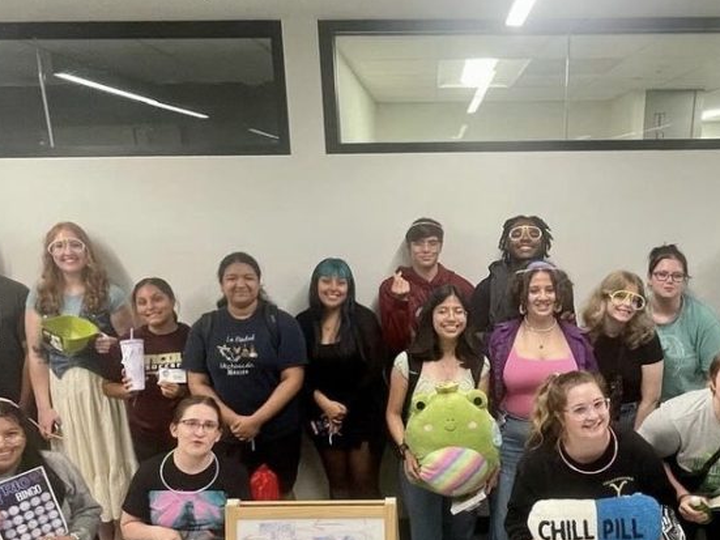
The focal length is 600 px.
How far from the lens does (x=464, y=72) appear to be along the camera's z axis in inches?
175

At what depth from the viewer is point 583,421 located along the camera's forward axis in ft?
5.89

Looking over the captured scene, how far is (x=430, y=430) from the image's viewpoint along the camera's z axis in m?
2.14

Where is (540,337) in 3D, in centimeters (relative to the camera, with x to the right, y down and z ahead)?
(76, 29, 237)

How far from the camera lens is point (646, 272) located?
3.11 metres

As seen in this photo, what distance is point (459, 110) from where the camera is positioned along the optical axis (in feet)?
16.9

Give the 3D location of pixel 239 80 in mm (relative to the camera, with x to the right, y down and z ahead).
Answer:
(-570, -937, 3429)

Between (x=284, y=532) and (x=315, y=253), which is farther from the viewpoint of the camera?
(x=315, y=253)

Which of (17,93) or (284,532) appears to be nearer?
(284,532)

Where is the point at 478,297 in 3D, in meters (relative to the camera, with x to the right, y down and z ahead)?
(0.61, 0.15, 2.91)

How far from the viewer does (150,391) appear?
2985mm

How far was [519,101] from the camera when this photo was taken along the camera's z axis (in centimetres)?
417

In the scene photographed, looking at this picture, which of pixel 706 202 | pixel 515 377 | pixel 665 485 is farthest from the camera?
pixel 706 202

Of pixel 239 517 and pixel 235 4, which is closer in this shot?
pixel 239 517

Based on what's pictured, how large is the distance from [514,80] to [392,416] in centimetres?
288

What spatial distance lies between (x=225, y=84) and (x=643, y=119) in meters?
2.28

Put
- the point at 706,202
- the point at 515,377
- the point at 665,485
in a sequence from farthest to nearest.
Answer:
the point at 706,202 → the point at 515,377 → the point at 665,485

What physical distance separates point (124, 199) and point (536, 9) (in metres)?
2.25

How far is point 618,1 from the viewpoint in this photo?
2813mm

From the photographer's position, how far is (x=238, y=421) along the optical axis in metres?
2.80

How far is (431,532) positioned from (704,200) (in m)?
2.22

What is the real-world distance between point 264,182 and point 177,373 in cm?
107

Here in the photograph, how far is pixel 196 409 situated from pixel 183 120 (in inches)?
70.3
